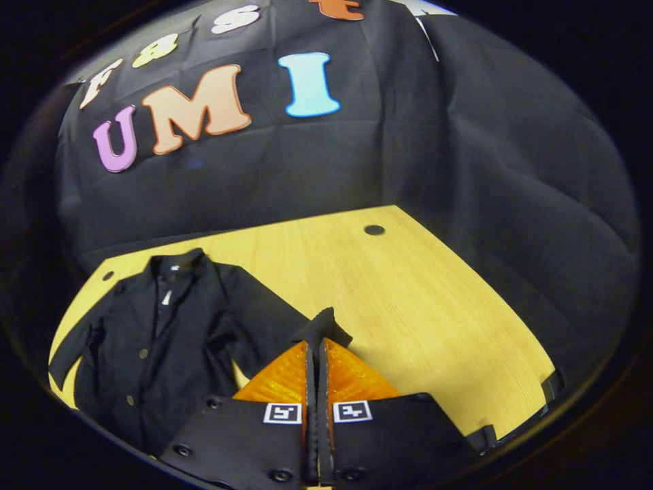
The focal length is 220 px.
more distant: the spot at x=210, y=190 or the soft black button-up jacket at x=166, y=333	The spot at x=210, y=190
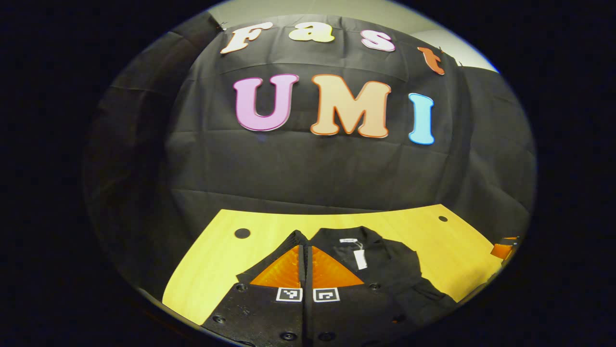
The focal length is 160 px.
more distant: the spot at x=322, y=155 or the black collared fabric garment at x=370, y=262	The spot at x=322, y=155
